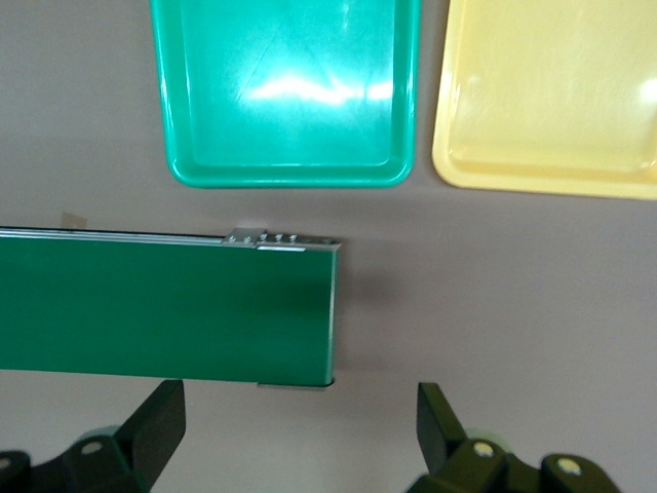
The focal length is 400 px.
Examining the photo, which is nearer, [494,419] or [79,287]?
[79,287]

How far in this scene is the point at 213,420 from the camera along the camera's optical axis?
52.1cm

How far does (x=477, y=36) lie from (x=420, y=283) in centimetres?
26.3

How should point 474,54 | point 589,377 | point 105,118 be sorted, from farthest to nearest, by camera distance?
point 589,377, point 105,118, point 474,54

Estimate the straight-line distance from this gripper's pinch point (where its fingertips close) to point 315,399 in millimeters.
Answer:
368

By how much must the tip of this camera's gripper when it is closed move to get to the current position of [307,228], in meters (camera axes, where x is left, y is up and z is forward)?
(0.016, 0.082, 0.282)

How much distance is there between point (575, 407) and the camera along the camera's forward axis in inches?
19.61

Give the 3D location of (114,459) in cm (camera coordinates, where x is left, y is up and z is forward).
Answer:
(5.6, -5.5, 10.2)

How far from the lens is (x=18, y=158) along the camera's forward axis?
1.426ft

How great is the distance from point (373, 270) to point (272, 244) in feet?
0.431

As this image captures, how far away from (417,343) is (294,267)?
19.5 cm

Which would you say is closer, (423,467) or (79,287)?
(79,287)

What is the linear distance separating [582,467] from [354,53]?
391mm

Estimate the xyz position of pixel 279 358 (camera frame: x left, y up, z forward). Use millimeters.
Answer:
(54, -116, 414)

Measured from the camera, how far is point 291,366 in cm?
41.6

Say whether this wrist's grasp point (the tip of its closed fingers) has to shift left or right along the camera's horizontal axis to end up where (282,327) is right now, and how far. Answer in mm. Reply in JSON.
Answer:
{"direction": "left", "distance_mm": 38}

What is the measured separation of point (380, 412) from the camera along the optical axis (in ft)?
1.671

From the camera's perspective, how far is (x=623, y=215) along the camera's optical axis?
43.1 cm

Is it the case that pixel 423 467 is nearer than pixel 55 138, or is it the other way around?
pixel 55 138

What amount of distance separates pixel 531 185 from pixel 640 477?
43.9 centimetres

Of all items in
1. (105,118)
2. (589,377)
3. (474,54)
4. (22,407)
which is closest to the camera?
(474,54)

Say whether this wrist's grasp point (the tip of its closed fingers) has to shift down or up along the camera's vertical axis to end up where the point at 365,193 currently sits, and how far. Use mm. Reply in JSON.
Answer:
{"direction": "up", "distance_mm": 119}

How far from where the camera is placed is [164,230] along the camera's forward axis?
452 millimetres

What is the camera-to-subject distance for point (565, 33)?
38.3 centimetres

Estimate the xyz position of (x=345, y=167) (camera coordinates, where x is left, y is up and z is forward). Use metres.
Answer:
(-0.015, 0.085, 0.423)

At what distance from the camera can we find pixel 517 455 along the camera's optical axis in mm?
521

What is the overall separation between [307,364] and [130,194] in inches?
10.65
